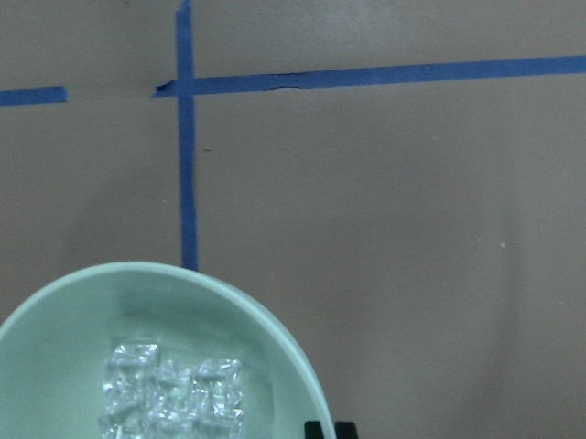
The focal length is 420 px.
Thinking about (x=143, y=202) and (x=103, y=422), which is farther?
(x=143, y=202)

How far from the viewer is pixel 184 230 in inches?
9.94

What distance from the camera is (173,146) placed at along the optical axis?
252 millimetres

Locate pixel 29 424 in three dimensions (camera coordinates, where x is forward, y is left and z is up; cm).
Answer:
(18.5, 11.6, -9.1)

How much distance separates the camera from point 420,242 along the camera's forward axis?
0.812ft

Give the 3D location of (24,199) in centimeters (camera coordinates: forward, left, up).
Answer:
(25.6, 16.3, 1.1)

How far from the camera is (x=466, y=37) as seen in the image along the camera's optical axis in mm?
244

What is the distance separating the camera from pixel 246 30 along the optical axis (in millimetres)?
249

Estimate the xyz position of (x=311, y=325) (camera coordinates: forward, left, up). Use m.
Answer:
(0.250, -0.010, -0.063)

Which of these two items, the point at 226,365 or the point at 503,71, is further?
the point at 503,71

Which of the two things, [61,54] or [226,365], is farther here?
[61,54]

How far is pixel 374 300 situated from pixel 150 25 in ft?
0.689

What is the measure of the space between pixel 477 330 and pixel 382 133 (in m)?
0.127

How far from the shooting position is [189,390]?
0.193 metres

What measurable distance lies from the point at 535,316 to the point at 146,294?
8.48 inches

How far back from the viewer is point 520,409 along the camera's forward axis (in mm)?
246

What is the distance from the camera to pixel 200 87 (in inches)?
9.85

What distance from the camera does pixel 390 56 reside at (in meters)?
0.246

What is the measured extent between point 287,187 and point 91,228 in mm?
120

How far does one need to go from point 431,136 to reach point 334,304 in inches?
4.45

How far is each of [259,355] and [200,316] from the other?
0.107 ft
